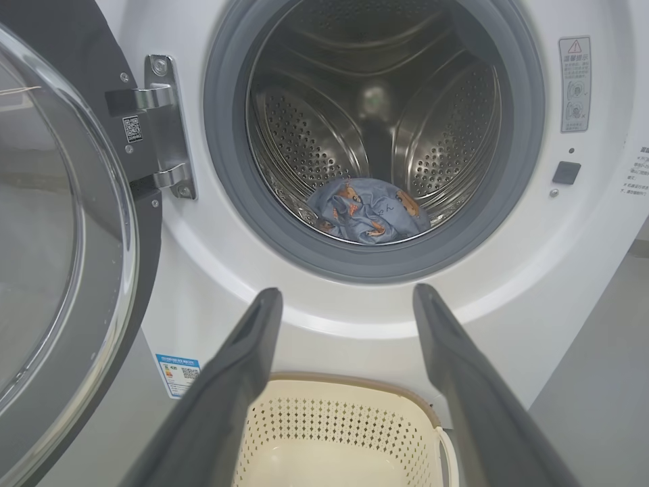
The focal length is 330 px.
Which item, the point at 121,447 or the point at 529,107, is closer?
the point at 529,107

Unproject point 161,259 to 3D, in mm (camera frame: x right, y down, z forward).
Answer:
(-188, 19, 404)

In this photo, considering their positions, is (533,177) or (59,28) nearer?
(59,28)

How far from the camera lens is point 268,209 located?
0.389 m

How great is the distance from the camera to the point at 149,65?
298 mm

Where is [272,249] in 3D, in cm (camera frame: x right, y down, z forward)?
(-6.0, 0.8, 39.9)

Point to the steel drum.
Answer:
(370, 122)

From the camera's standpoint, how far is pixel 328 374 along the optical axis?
475mm

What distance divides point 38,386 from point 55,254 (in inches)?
3.46

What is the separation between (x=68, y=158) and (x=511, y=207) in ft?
1.229

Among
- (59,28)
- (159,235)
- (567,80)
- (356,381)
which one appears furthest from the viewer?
(356,381)

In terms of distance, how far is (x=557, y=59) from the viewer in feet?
0.832

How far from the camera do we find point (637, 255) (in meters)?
1.022

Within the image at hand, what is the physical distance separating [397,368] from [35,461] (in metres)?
0.371

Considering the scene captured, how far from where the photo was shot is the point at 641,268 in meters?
0.962

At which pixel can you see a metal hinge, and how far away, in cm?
[161,128], 31.3 cm

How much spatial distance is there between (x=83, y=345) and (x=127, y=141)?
0.522 feet

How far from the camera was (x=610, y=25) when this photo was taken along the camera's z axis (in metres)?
0.230

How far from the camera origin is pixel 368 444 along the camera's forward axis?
501 mm
